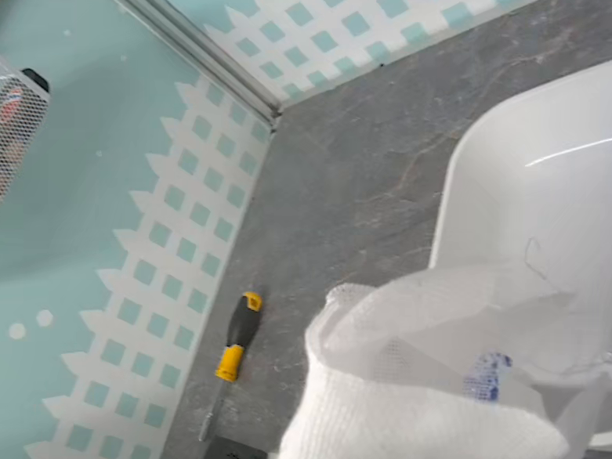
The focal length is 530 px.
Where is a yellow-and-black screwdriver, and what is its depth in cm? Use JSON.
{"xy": [251, 308], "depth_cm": 65.7}
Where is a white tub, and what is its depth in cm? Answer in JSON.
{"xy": [543, 193], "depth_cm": 43.0}
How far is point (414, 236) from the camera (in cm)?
52.8
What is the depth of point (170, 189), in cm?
81.9
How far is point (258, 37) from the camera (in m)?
0.787
